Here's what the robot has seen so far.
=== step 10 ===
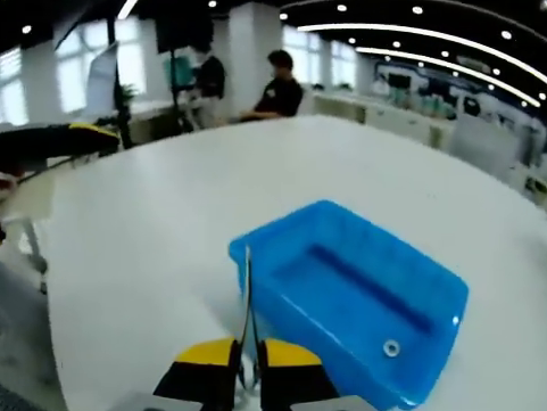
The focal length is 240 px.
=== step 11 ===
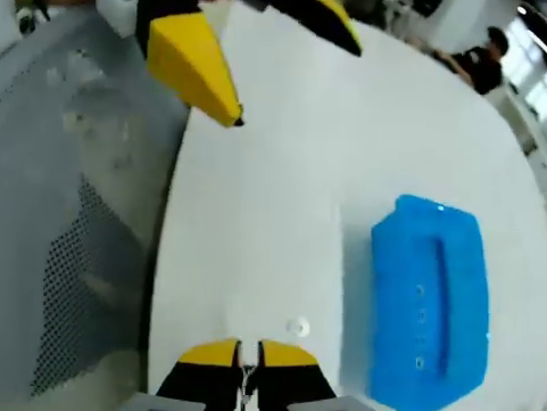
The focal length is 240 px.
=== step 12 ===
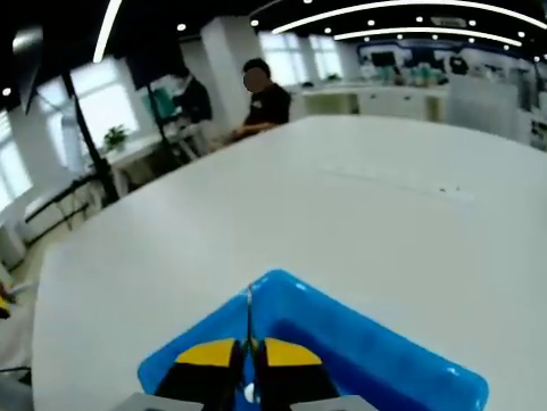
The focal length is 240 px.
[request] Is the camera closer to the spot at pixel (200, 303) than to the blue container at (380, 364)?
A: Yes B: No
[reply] B
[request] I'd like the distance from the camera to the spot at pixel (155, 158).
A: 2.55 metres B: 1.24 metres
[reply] A
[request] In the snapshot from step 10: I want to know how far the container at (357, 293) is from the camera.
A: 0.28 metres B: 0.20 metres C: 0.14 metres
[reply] B
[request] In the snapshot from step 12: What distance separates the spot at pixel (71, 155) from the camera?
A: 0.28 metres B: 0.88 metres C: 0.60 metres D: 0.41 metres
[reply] C
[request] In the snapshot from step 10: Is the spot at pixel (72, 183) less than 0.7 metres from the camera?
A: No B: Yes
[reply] B
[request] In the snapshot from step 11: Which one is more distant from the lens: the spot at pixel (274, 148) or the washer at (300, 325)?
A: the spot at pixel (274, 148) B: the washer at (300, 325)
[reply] A
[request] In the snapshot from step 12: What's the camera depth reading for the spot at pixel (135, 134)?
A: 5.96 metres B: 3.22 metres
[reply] B
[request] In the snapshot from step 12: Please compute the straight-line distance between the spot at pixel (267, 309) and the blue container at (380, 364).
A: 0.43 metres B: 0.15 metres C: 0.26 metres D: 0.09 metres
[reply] D
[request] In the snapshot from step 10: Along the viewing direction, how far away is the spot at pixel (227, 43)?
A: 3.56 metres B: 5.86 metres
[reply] A
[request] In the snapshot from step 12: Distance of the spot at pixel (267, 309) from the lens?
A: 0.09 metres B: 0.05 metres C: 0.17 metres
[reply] C
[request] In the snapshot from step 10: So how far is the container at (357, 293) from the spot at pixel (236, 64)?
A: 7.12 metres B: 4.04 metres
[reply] B
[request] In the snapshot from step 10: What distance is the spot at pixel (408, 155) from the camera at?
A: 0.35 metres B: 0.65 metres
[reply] B
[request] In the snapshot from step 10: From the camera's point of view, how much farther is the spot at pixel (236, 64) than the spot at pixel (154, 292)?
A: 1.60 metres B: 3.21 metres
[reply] B
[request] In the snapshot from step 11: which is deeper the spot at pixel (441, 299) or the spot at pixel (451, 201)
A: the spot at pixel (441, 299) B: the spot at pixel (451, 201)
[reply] B
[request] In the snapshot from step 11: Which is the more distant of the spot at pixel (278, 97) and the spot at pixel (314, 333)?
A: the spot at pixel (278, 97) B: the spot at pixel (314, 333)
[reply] A
